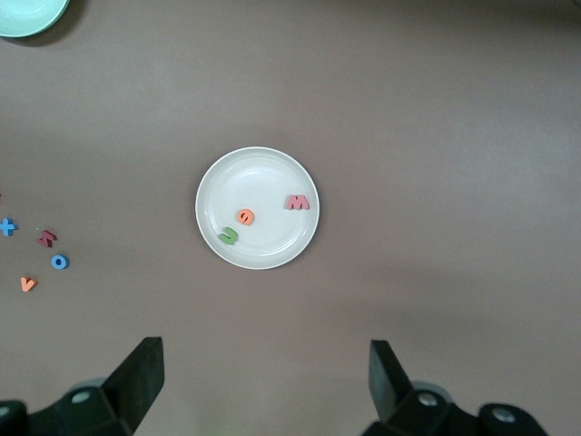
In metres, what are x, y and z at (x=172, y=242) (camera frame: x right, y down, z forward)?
(-0.207, 0.039, 0.602)

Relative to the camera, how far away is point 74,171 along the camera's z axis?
586 millimetres

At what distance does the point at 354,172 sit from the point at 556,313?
17.10 inches

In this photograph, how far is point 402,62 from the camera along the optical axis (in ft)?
1.81

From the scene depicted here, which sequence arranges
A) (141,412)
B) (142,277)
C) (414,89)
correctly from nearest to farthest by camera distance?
(141,412) < (414,89) < (142,277)

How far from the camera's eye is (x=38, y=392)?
0.65 metres

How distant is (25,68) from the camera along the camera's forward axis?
562 millimetres

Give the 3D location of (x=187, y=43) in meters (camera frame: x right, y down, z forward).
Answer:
(-0.166, -0.279, 0.551)

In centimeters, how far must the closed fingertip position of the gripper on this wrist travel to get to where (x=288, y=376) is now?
52.4

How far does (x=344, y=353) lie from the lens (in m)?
0.63

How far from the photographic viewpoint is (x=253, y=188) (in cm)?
57.8

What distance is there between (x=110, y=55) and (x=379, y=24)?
1.405 ft

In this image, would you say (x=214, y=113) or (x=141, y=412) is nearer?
(x=141, y=412)

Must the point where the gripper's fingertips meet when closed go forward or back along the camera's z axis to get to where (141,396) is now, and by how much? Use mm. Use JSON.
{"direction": "back", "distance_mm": 37}

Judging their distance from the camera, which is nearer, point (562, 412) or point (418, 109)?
point (418, 109)

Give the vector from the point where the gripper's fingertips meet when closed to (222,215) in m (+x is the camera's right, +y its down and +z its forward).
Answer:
(-0.105, -0.066, 0.422)

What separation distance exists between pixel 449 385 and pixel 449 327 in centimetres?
11.2

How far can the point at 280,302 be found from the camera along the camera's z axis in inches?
24.21

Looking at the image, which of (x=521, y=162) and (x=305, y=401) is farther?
(x=305, y=401)

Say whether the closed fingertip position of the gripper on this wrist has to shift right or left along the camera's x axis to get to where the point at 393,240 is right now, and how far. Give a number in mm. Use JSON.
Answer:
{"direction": "right", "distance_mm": 181}

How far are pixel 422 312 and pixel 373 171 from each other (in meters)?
0.26

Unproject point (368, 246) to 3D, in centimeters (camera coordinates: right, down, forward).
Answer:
(12.8, 4.6, 59.6)

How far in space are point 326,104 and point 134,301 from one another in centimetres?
47.2

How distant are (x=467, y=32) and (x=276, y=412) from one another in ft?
2.38

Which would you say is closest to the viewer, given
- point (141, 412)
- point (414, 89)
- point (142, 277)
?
point (141, 412)

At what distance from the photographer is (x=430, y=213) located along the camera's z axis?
1.923 ft

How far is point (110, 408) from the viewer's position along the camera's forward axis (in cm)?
10.7
